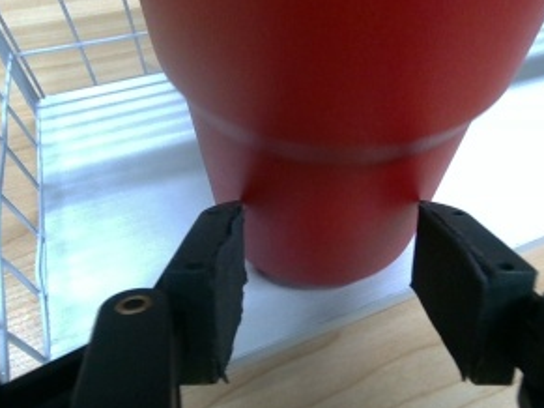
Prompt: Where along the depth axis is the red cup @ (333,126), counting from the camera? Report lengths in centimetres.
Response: 7.5 centimetres.

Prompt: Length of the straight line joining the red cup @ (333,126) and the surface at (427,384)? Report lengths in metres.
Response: 0.099 metres.

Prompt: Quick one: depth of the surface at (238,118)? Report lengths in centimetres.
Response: 6.9 centimetres.

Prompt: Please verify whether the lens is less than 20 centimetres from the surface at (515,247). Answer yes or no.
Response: Yes.

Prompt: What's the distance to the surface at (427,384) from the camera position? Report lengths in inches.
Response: 5.1 inches.

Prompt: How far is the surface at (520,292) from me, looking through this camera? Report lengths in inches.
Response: 2.6 inches.

